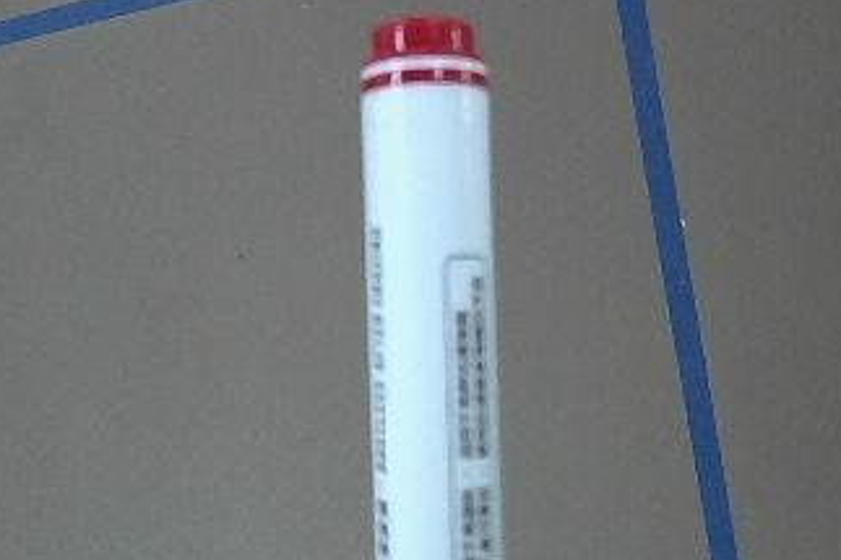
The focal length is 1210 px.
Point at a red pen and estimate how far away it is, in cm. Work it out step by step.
Position in the image: (428, 438)
Edges: (373, 462), (498, 458)
Span in the image = √((498 - 373)² + (462 - 458)²) = 125 px
Real span ≈ 1.4 cm
Distance = focal length · real span / span in the image = 1210 · 1.4 / 125 = 13.6 cm
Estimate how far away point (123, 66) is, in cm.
50.7
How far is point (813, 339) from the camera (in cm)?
44.6
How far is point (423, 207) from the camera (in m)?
0.131
